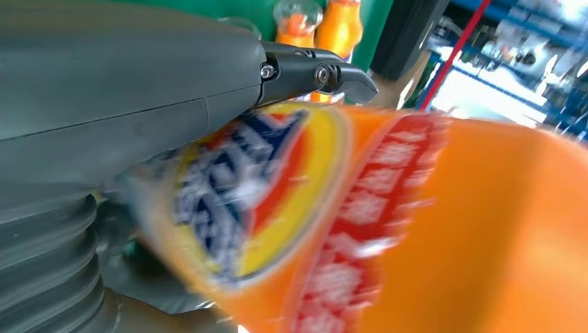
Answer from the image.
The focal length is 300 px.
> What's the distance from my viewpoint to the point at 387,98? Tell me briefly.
I'd say 104.0cm.
